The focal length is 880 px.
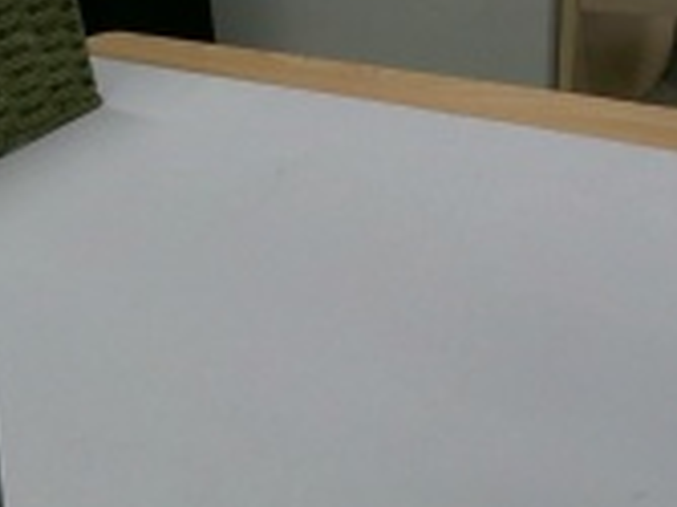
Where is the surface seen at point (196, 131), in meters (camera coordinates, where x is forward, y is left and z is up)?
(0.525, 0.084, 0.071)

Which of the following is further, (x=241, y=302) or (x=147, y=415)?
(x=241, y=302)

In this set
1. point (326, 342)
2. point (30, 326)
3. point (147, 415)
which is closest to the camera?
point (147, 415)

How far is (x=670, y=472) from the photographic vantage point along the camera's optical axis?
26.6 cm

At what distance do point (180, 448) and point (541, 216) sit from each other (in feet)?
0.644

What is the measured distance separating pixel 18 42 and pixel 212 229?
0.192 m

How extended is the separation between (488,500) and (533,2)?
138.7 centimetres

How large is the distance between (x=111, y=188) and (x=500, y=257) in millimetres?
216

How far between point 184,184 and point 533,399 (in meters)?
0.239

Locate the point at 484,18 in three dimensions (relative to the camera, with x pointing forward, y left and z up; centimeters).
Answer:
(158.1, -24.9, 40.1)

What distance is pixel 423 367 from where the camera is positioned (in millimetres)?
321

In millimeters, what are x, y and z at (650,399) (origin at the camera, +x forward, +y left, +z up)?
(295, -103, -49)

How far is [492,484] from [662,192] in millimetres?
196

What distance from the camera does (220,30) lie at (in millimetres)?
1864

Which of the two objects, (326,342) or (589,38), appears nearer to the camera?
(326,342)

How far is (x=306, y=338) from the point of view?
0.342m

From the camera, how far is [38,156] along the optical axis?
1.702 ft

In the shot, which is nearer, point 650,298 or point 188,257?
point 650,298

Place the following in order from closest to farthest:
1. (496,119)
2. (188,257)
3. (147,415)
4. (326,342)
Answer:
(147,415), (326,342), (188,257), (496,119)

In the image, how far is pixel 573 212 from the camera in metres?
0.403

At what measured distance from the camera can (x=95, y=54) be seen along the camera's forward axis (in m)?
0.684

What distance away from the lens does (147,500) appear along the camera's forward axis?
27.5 cm

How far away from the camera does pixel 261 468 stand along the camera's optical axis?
11.18 inches
